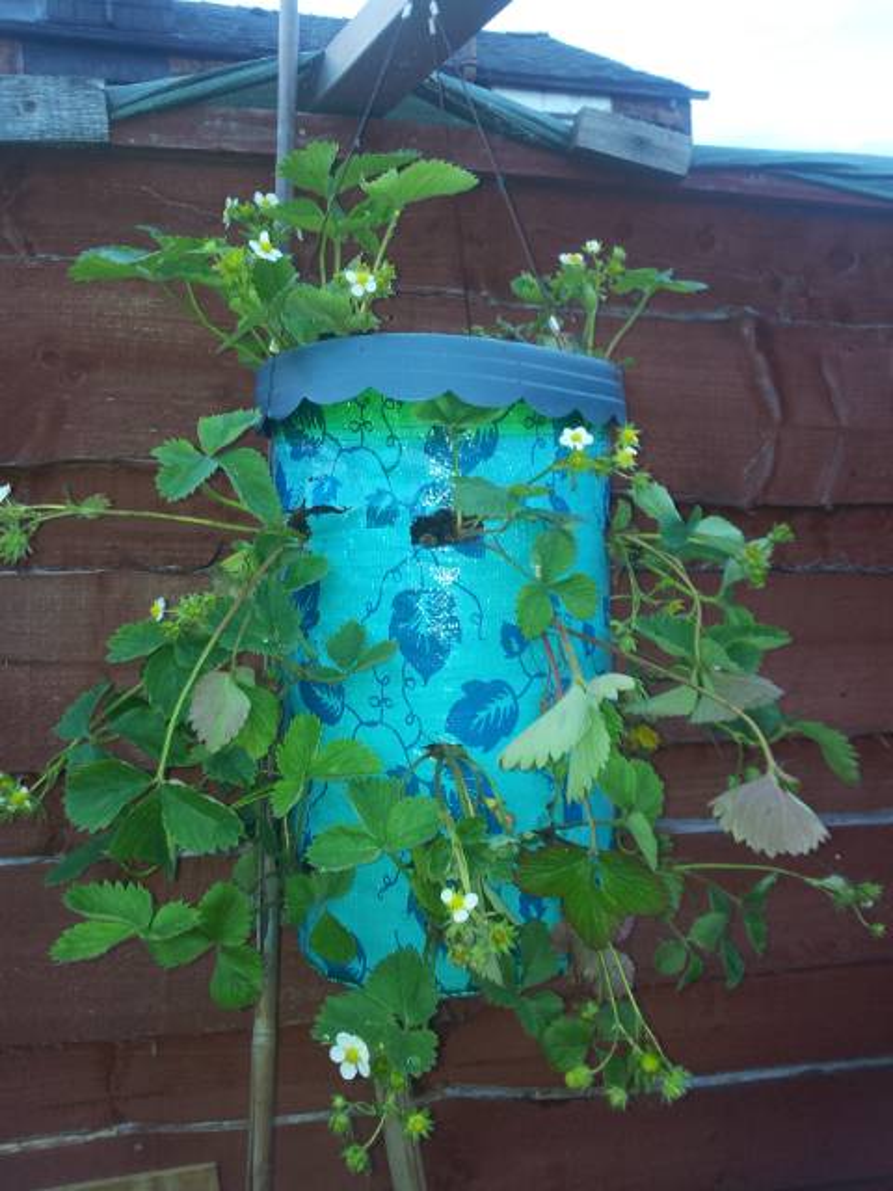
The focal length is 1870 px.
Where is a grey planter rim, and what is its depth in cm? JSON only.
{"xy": [441, 373], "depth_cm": 117.3}
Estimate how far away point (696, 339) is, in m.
1.691
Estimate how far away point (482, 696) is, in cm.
120.3
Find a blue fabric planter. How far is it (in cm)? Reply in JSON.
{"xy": [419, 581], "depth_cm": 120.2}
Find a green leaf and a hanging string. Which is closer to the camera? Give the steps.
Green leaf: pixel (419, 183), depth ≈ 123.9 cm
Hanging string: pixel (495, 164), depth ≈ 136.5 cm
Depths: 123.9 < 136.5
Closer: green leaf
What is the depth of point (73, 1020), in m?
1.535
